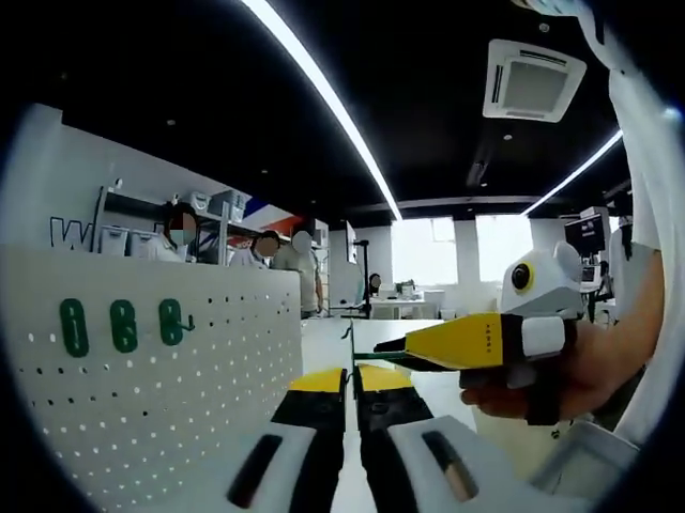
Along the viewing direction, how far away is the point at (413, 134)? [feet] A rough figure will do. -> 8ft
Which object, the point at (354, 124) or the point at (461, 412), has more distance to the camera? -> The point at (354, 124)
Estimate how far from the lens the point at (481, 258) is. [feet] A rough figure will do. -> 16ft
Depth order question: does the point at (253, 197) come after the point at (341, 330) going away from the camera? Yes or no? -> Yes
